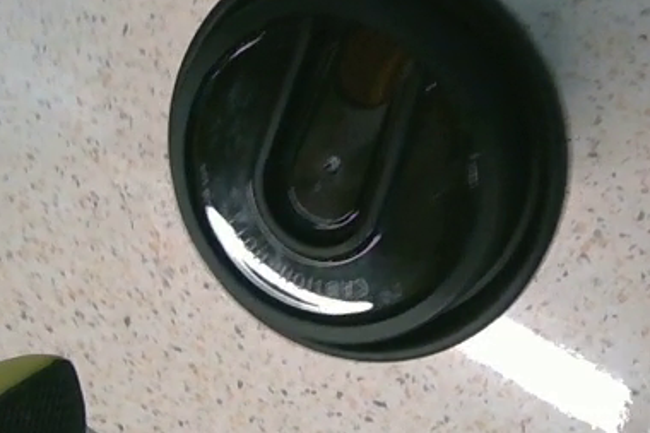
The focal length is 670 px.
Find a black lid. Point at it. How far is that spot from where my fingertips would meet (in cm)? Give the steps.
Where the fingertips would meet: at (405, 387), depth ≈ 9.3 cm
Black lid: at (368, 153), depth ≈ 12.8 cm
Forward = object depth − fingertip depth = 12.8 − 9.3 = 3.5 cm
Right of the fingertips ≈ -0.7 cm
Down from the fingertips ≈ -3.2 cm
Total distance = √(forward² + right² + down²) = √(3.5² + (-0.7)² + (-3.2)²) = 4.8 cm
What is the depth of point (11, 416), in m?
0.078
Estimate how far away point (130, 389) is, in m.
0.310
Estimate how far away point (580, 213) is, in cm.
23.4
